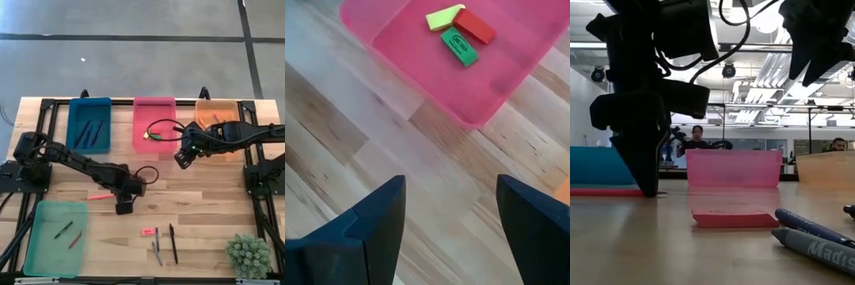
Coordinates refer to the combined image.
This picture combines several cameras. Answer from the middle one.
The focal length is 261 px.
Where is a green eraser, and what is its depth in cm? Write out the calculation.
Pixel: (457, 45)
Opposite edges: (445, 31), (474, 62)
Apparent size = √((474 - 445)² + (62 - 31)²) = 42 px
True size ≈ 5.1 cm
Distance = focal length × true size / apparent size = 261 × 5.1 / 42 = 31.7 cm
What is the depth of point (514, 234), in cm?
8.9
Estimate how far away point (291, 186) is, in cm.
30.1
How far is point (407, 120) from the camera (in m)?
0.303
